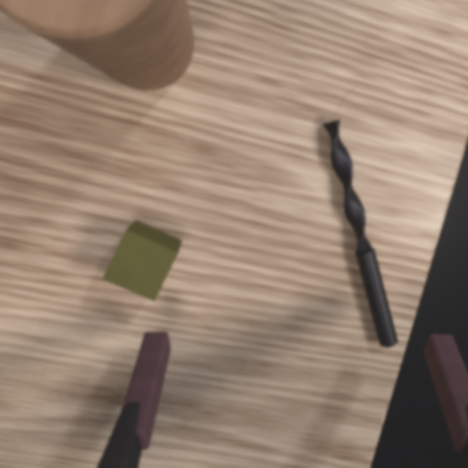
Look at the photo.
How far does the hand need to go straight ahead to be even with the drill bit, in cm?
Approx. 3.1 cm

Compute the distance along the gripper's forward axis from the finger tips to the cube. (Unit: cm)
Approx. 1.3 cm

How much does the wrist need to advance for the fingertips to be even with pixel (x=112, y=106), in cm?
Approx. 4.8 cm

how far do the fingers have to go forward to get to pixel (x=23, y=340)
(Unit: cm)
Approx. 0.9 cm

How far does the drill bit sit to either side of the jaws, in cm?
2.4 cm right

